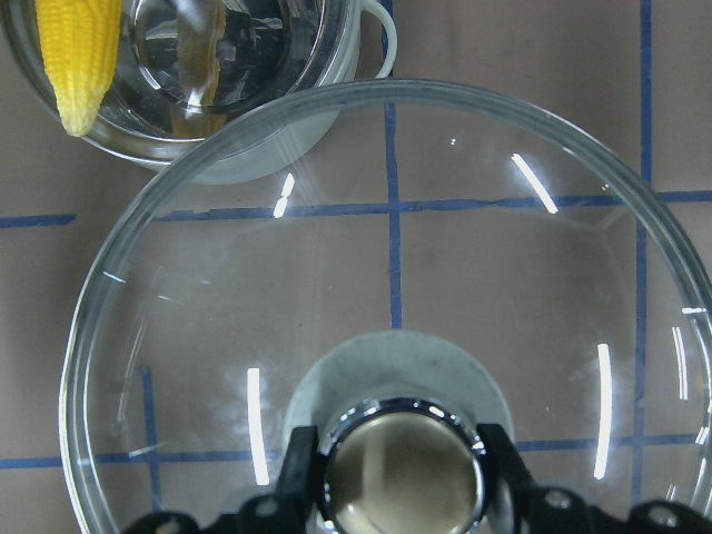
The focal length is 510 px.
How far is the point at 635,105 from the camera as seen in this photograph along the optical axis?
476mm

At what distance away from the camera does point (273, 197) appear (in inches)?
19.08

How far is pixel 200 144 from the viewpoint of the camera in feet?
0.636

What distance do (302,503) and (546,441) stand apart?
1.486ft

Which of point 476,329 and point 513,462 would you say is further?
point 476,329

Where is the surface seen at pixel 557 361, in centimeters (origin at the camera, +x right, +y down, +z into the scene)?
(18.9, 9.5, 49.9)

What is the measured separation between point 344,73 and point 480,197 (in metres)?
0.188

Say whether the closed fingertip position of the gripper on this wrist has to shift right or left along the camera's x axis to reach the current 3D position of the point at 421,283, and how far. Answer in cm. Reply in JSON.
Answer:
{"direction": "right", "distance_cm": 4.5}

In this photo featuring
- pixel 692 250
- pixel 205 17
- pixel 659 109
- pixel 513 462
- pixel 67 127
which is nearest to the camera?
pixel 513 462

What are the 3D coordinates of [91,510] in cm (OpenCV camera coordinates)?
(-10.2, 9.3, 19.2)

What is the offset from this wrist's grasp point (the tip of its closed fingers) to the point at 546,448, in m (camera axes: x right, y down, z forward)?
(0.171, 0.123, 0.348)

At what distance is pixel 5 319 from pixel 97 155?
0.187 m

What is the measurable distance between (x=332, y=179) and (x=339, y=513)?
0.378 m

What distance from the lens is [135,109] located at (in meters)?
0.423

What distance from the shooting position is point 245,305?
491mm

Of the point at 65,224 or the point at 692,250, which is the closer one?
the point at 692,250

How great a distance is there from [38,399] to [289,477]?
1.626ft

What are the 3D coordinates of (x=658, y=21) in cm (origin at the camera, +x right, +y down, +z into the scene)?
(27.1, -22.2, 46.9)

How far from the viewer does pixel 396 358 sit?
161mm

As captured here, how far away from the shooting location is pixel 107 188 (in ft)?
1.597

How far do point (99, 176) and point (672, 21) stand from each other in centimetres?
55.2

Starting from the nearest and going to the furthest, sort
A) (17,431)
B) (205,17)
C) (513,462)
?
1. (513,462)
2. (205,17)
3. (17,431)

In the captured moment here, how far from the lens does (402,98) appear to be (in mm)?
196

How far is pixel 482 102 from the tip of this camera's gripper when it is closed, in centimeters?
13.0

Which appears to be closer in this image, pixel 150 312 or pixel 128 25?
pixel 128 25

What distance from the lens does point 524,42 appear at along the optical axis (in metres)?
0.471

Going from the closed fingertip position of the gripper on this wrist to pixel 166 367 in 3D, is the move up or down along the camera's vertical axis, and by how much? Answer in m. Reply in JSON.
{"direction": "down", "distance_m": 0.040}
